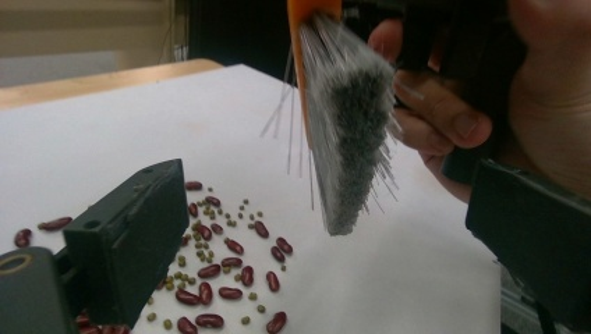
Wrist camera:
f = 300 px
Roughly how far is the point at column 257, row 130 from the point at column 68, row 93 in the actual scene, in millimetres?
265 mm.

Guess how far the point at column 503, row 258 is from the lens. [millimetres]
83 mm.

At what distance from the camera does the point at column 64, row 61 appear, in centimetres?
133.5 cm.

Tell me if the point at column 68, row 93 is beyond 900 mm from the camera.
Nope.

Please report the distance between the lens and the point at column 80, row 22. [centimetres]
131.2 cm.

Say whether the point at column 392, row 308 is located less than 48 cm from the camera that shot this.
Yep.

